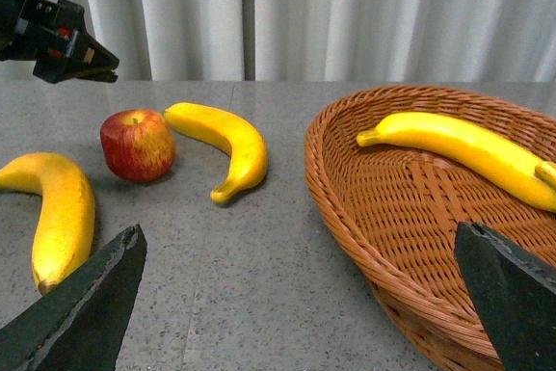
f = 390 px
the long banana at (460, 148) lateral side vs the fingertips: right
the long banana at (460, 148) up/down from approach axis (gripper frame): down 12.0 cm
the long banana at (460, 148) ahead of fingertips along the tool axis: 25.1 cm
